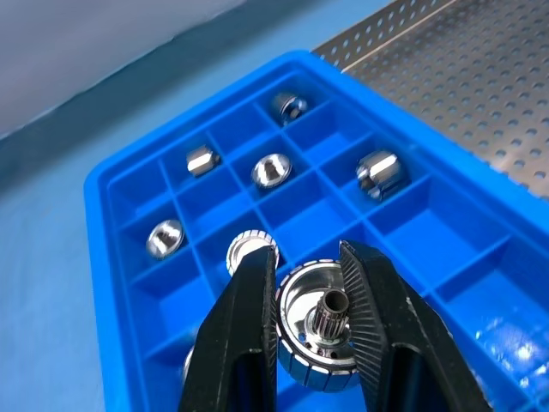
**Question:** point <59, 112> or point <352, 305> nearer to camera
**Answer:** point <352, 305>

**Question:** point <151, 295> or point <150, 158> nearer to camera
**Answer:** point <151, 295>

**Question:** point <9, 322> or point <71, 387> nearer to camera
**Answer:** point <71, 387>

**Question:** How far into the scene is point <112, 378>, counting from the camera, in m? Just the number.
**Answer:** 0.172

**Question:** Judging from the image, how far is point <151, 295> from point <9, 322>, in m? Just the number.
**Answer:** 0.163

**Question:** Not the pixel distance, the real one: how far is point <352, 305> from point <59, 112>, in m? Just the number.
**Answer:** 0.574

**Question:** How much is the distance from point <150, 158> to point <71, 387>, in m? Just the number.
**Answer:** 0.187

